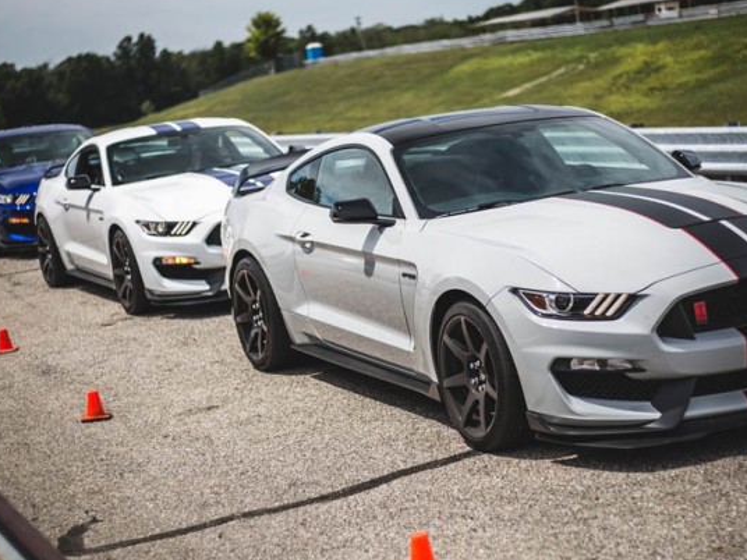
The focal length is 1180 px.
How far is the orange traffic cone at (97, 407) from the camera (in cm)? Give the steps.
Edges: (94, 389), (94, 422)
Real size ≈ 20.8 cm
Size in the image = 422 - 389 = 33 px
Distance = focal length * real size / size in the image = 1180 * 20.8 / 33 = 743.8 cm
